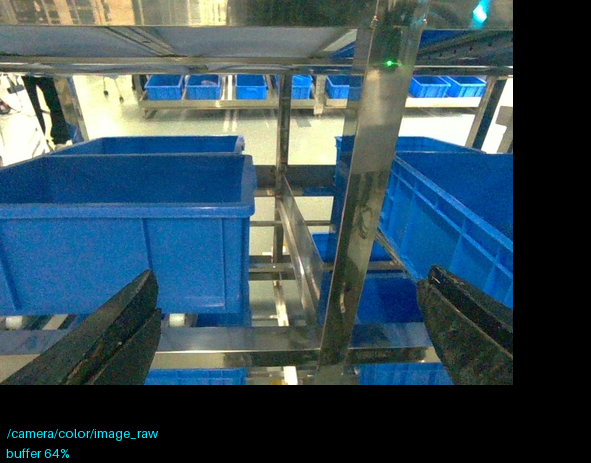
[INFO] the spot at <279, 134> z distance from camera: 1028 millimetres
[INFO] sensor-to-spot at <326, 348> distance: 420 millimetres
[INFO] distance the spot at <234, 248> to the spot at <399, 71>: 285 millimetres
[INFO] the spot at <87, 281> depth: 453 millimetres
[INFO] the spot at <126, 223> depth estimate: 406 millimetres
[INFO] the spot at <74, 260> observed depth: 437 millimetres
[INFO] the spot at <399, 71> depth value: 249 millimetres
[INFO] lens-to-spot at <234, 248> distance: 433 millimetres
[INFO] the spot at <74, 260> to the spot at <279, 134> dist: 726 millimetres
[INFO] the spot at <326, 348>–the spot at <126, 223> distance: 302 millimetres
